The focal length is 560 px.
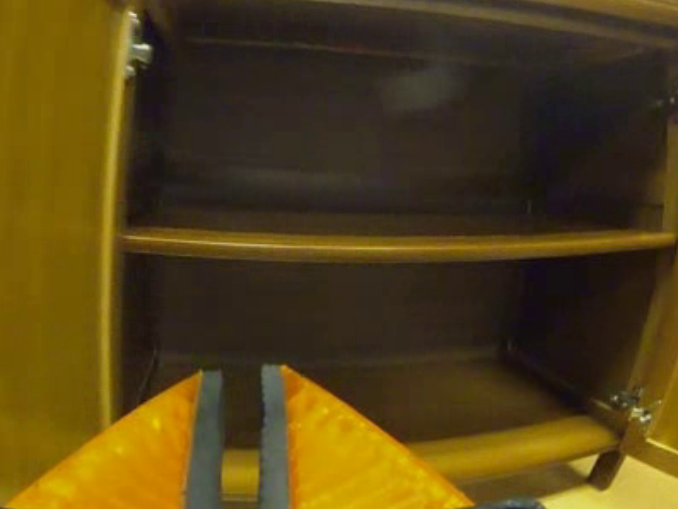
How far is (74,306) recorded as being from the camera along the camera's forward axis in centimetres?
31.9

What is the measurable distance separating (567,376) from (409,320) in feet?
0.897

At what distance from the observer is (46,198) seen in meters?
0.259

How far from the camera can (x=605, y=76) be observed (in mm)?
616

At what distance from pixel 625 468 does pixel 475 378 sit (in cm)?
29.1

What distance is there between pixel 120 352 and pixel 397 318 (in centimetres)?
50.4

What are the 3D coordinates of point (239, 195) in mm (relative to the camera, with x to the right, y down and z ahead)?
(-143, -96, 780)

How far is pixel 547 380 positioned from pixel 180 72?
73.0 cm

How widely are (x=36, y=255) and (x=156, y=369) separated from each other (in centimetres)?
56.7

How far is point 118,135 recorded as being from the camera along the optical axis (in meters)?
0.355

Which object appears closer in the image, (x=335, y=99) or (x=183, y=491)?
(x=183, y=491)

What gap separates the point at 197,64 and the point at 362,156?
0.931 feet

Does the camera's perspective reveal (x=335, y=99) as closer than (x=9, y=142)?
No

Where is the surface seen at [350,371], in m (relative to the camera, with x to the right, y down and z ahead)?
(0.024, 0.208, 0.841)

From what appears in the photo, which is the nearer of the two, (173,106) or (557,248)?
(557,248)

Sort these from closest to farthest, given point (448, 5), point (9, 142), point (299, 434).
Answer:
point (299, 434) → point (9, 142) → point (448, 5)

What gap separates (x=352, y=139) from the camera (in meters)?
0.772

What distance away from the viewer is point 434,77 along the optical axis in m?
0.755

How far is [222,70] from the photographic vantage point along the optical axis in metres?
0.710

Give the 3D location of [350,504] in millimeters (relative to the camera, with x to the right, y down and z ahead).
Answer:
(4, 49, 86)

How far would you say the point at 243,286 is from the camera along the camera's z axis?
31.88 inches

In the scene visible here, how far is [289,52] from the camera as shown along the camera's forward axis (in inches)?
28.09

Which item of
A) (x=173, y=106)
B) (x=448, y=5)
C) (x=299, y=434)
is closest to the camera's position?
(x=299, y=434)
